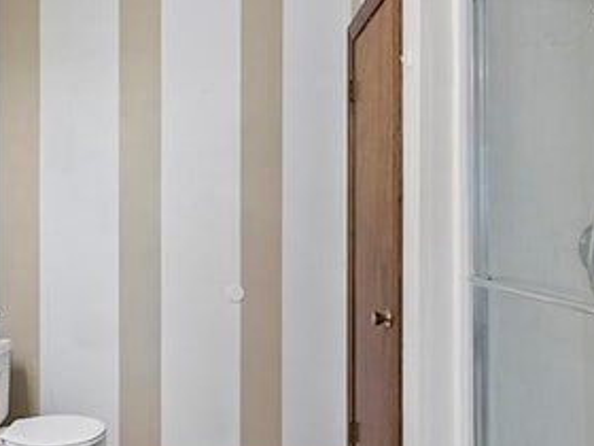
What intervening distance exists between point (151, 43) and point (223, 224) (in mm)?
906

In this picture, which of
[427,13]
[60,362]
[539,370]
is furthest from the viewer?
[60,362]

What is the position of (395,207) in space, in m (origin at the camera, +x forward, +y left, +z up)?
(2.23, -0.31, 0.05)

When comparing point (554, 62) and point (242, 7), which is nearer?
point (554, 62)

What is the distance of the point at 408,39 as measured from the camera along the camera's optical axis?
2.18 m

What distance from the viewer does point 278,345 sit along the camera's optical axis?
3.15 meters

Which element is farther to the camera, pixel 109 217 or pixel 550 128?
pixel 109 217

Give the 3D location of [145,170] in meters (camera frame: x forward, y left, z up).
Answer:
(3.12, 0.72, 0.24)

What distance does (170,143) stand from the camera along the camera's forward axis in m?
3.14

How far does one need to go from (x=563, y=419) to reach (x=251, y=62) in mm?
2139

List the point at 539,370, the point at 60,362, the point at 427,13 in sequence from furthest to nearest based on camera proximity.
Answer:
the point at 60,362
the point at 427,13
the point at 539,370

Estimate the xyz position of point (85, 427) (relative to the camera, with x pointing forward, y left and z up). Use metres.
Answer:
(2.56, 0.86, -0.83)

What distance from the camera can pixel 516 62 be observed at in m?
1.89

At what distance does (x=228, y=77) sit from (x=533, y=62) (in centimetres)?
166

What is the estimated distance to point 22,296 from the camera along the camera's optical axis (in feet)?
9.88

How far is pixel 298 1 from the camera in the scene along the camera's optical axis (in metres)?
3.26

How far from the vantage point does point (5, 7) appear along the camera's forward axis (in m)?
3.08

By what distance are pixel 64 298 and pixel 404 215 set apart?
67.6 inches

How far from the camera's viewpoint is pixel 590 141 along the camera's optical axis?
1.64 meters

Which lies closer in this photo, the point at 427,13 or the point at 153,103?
the point at 427,13

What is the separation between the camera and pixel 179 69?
10.4 feet

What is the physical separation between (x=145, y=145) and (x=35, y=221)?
64cm

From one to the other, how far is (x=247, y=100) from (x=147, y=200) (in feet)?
2.17
